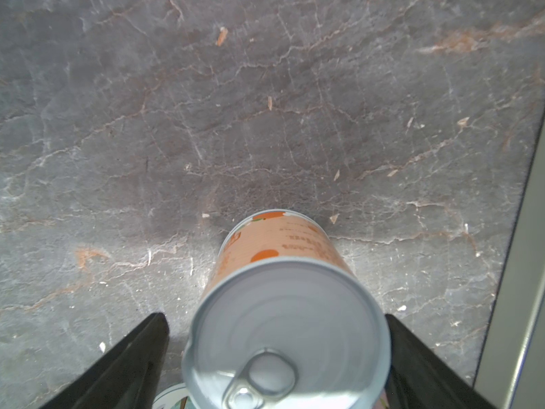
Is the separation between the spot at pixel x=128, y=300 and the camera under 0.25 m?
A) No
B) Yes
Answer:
B)
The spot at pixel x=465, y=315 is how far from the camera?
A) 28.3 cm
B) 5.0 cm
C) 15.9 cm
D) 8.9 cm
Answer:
C)
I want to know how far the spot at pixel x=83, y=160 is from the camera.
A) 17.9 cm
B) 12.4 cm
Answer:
B)
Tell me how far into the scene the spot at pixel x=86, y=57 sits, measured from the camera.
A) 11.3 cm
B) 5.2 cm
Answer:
A)
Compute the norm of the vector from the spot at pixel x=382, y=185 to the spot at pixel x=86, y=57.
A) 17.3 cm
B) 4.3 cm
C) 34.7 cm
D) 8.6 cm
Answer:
A)
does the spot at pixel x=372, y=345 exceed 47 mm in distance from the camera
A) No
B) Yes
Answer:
B)
